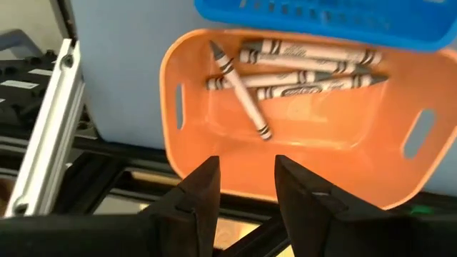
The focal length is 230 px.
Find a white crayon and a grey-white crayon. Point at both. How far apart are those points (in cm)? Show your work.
White crayon: pixel (251, 56), depth ~ 16.1 cm
Grey-white crayon: pixel (272, 46), depth ~ 15.4 cm
Offset across the image ~ 1.4 cm
Depth offset = 16.1 - 15.4 = 0.7 cm
Straight-line distance = sqrt(offset across the image**2 + depth offset**2) = sqrt(1.4**2 + 0.7**2) = 1.6 cm
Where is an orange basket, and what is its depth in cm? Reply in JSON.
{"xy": [341, 129], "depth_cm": 18.4}
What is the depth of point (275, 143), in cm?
19.7
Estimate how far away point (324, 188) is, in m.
0.07
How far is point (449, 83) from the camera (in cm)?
11.4
